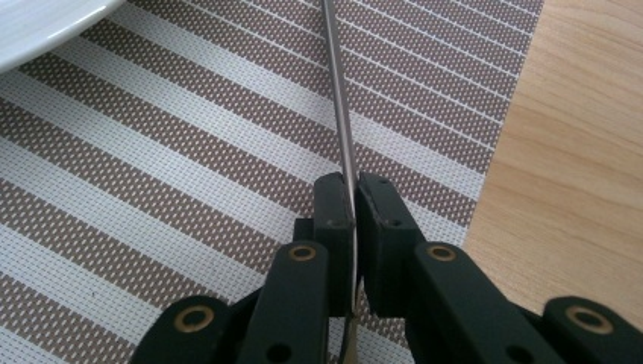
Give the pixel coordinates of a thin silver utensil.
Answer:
(338, 114)

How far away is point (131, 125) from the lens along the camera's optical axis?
0.116m

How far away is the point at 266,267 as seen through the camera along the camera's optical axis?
0.106 metres

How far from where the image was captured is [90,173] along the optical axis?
4.31 inches

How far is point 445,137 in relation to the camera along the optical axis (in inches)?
5.01

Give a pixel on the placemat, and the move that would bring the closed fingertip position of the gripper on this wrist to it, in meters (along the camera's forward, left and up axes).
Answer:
[188, 166], offset (0.001, 0.054, 0.012)

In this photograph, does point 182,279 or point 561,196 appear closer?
point 182,279

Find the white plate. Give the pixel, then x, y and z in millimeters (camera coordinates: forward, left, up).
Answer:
[46,18], at (88, 74, 44)

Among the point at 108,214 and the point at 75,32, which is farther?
the point at 108,214

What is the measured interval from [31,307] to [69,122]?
61 millimetres

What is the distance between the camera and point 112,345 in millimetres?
95

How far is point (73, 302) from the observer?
9.8 cm

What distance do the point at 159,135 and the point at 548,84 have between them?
158 millimetres

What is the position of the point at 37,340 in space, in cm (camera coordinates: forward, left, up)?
(9.4, 8.1, -4.6)

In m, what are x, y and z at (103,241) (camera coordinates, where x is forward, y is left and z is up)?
(0.104, 0.069, -0.019)

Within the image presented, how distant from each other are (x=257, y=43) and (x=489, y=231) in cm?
11.4

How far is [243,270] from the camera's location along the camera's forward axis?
10.5 cm

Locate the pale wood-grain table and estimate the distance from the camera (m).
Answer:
(577, 152), 0.131 m

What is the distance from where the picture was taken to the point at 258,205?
0.368 feet

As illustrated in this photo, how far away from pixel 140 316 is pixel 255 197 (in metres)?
0.049

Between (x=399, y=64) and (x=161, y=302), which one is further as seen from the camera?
(x=399, y=64)
